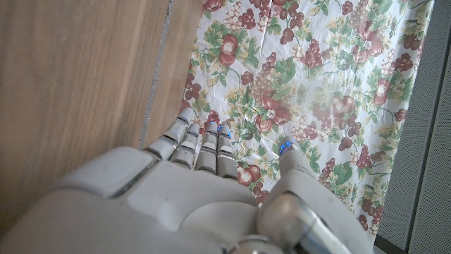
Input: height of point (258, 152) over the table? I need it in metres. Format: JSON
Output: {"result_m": 0.289}
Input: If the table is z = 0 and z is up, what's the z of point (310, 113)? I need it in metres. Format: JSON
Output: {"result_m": 0.445}
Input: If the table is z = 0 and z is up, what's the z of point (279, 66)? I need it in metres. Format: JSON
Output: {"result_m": 0.292}
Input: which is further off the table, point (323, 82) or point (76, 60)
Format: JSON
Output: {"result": "point (323, 82)"}
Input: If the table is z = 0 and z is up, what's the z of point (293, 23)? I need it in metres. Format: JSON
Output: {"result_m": 0.305}
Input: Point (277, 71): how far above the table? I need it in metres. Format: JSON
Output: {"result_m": 0.290}
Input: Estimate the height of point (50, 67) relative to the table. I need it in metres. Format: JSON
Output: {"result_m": 0.000}
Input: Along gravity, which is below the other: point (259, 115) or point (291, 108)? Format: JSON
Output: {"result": "point (259, 115)"}
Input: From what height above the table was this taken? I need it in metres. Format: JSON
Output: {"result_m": 0.101}
